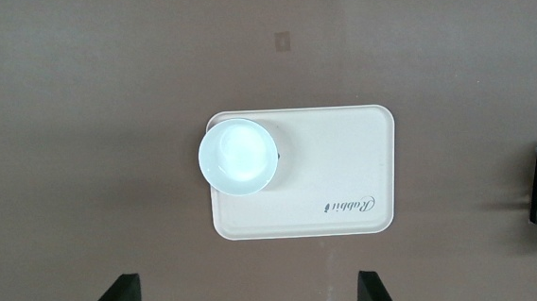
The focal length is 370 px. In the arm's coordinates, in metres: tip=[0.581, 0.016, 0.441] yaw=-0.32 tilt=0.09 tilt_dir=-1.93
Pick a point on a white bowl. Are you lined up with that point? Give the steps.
White bowl: pixel (238, 151)
Where the gripper would land: (268, 134)
Gap right in the picture ≈ -0.049 m
Gap up in the picture ≈ -0.030 m
Picture right, in the arm's axes = (cos(yaw), sin(yaw)) = (cos(-0.32), sin(-0.32)) = (0.949, -0.315)
Picture up, in the arm's axes = (-sin(yaw), cos(yaw)) = (0.315, 0.949)
Move = gap right × picture right + gap up × picture up = -0.049 × (0.949, -0.315) + (-0.030) × (0.315, 0.949) = (-0.056, -0.013) m
New position = tip + move = (0.581, 0.016) + (-0.056, -0.013) = (0.525, 0.003) m
Length of the move = √((-0.056)² + (-0.013)²) = 0.057 m
Lined up (within 0.02 m)? 0.057 ≥ 0.02, so no
